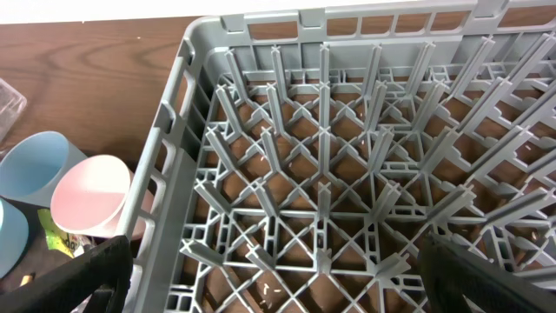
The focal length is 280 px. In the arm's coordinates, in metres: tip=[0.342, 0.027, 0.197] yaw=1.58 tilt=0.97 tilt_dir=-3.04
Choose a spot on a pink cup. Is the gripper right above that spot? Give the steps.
Pink cup: at (91, 190)
Where the gripper would land: (305, 298)
Offset right in the picture ≈ -0.191 m
Offset up in the picture ≈ 0.086 m
Picture right, in the arm's axes = (cos(yaw), sin(yaw)) = (cos(1.58), sin(1.58)) = (-0.009, 1.000)
Picture up, in the arm's axes = (-sin(yaw), cos(yaw)) = (-1.000, -0.009)
Move = offset right · picture right + offset up · picture up = -0.191 · (-0.009, 1.000) + 0.086 · (-1.000, -0.009) = (-0.084, -0.192) m
Goal = tip + move = (0.342, 0.027) + (-0.084, -0.192) = (0.258, -0.165) m
Distance to move = √((-0.084)² + (-0.192)²) = 0.210 m
Lined up (within 0.02 m)? 0.210 ≥ 0.02, so no
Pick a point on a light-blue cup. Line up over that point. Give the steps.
Light-blue cup: at (36, 164)
Where the gripper would land: (305, 298)
Offset right in the picture ≈ -0.288 m
Offset up in the picture ≈ 0.129 m
Picture right, in the arm's axes = (cos(yaw), sin(yaw)) = (cos(1.58), sin(1.58)) = (-0.009, 1.000)
Picture up, in the arm's axes = (-sin(yaw), cos(yaw)) = (-1.000, -0.009)
Move = offset right · picture right + offset up · picture up = -0.288 · (-0.009, 1.000) + 0.129 · (-1.000, -0.009) = (-0.126, -0.289) m
Goal = tip + move = (0.342, 0.027) + (-0.126, -0.289) = (0.216, -0.262) m
Distance to move = √((-0.126)² + (-0.289)²) = 0.315 m
Lined up already (within 0.02 m)? 0.315 ≥ 0.02, so no
